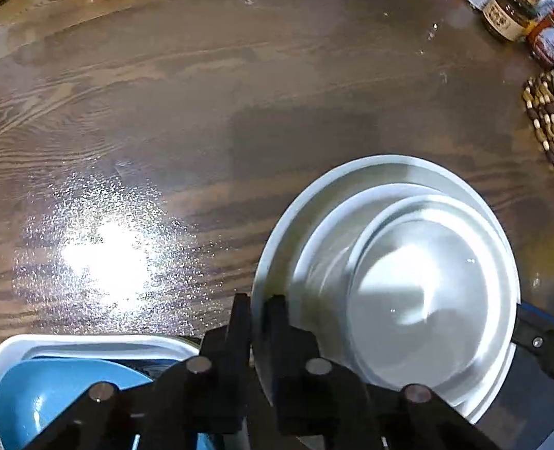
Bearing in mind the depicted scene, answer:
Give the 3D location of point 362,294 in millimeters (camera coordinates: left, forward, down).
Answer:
(-36, 126, 29)

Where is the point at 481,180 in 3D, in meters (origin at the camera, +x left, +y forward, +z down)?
(-0.165, 0.216, -0.036)

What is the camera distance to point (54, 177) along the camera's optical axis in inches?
6.56

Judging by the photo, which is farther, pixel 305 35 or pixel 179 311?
pixel 305 35

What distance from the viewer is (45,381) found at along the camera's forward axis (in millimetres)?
119

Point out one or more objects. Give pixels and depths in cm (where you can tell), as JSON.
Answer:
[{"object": "blue bowl", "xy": [60, 397], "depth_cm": 12.3}, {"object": "white square dish", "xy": [8, 351]}, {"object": "wooden table", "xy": [163, 104], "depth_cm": 19.0}, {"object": "beaded trivet", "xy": [547, 129]}]

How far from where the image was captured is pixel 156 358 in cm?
13.9

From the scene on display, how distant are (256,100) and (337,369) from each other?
0.18 meters

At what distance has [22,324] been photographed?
0.14 metres

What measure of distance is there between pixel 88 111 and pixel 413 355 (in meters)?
0.24

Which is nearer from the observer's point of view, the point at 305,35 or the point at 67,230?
the point at 67,230

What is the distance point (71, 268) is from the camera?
155mm

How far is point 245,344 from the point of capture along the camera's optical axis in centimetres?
9.0

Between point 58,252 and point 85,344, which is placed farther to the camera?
point 58,252

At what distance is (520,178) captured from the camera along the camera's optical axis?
0.746ft

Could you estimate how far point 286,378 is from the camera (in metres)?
0.08

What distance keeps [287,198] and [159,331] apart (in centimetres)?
10.6

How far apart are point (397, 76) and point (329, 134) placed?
9.5cm
